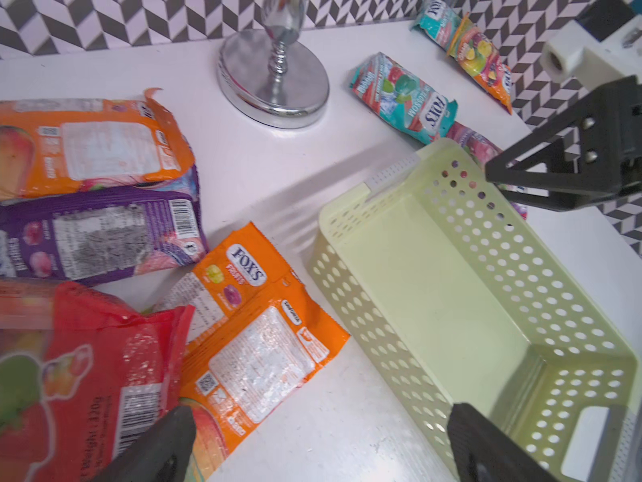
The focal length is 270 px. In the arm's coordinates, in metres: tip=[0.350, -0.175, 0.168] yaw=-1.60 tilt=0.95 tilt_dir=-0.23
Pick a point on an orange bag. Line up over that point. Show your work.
Orange bag: pixel (265, 337)
Spot straight below the gripper: (261, 403)
Error right in the picture ~ 0.000 m
Error up in the picture ~ 0.044 m
Picture right, in the arm's axes = (cos(yaw), sin(yaw)) = (cos(-1.60), sin(-1.60)) = (-0.029, -1.000)
Picture up, in the arm's axes = (-sin(yaw), cos(yaw)) = (1.000, -0.029)
Move = error right * picture right + error up * picture up = 0.000 * (-0.029, -1.000) + 0.044 * (1.000, -0.029) = (0.044, -0.001) m
New position = tip + move = (0.350, -0.175) + (0.044, -0.001) = (0.394, -0.176) m
Distance to move = sqrt(0.044**2 + (-0.001)**2) = 0.044 m
Lined up to begin with (within 0.02 m)? 0.044 >= 0.02, so no
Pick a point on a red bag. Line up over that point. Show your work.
Red bag: pixel (41, 374)
Spot straight below the gripper: (261, 403)
Error right in the picture ~ -0.128 m
Error up in the picture ~ 0.014 m
Picture right, in the arm's axes = (cos(yaw), sin(yaw)) = (cos(-1.60), sin(-1.60)) = (-0.029, -1.000)
Picture up, in the arm's axes = (-sin(yaw), cos(yaw)) = (1.000, -0.029)
Move = error right * picture right + error up * picture up = -0.128 * (-0.029, -1.000) + 0.014 * (1.000, -0.029) = (0.018, 0.128) m
New position = tip + move = (0.350, -0.175) + (0.018, 0.128) = (0.368, -0.047) m
Distance to move = sqrt(0.018**2 + 0.128**2) = 0.129 m
Lined up to begin with (within 0.02 m)? 0.129 >= 0.02, so no
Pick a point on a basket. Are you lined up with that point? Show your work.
Basket: pixel (474, 323)
Spot straight below the gripper: (261, 403)
Error right in the picture ~ 0.239 m
Error up in the picture ~ 0.076 m
Picture right, in the arm's axes = (cos(yaw), sin(yaw)) = (cos(-1.60), sin(-1.60)) = (-0.029, -1.000)
Picture up, in the arm's axes = (-sin(yaw), cos(yaw)) = (1.000, -0.029)
Move = error right * picture right + error up * picture up = 0.239 * (-0.029, -1.000) + 0.076 * (1.000, -0.029) = (0.069, -0.241) m
New position = tip + move = (0.350, -0.175) + (0.069, -0.241) = (0.419, -0.416) m
Distance to move = sqrt(0.069**2 + (-0.241)**2) = 0.251 m
Lined up (within 0.02 m)? 0.251 >= 0.02, so no
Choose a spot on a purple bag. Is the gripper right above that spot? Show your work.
Purple bag: pixel (107, 235)
Spot straight below the gripper: (261, 403)
Error right in the picture ~ -0.132 m
Error up in the picture ~ 0.113 m
Picture right, in the arm's axes = (cos(yaw), sin(yaw)) = (cos(-1.60), sin(-1.60)) = (-0.029, -1.000)
Picture up, in the arm's axes = (-sin(yaw), cos(yaw)) = (1.000, -0.029)
Move = error right * picture right + error up * picture up = -0.132 * (-0.029, -1.000) + 0.113 * (1.000, -0.029) = (0.117, 0.129) m
New position = tip + move = (0.350, -0.175) + (0.117, 0.129) = (0.467, -0.046) m
Distance to move = sqrt(0.117**2 + 0.129**2) = 0.174 m
Lined up (within 0.02 m)? 0.174 >= 0.02, so no
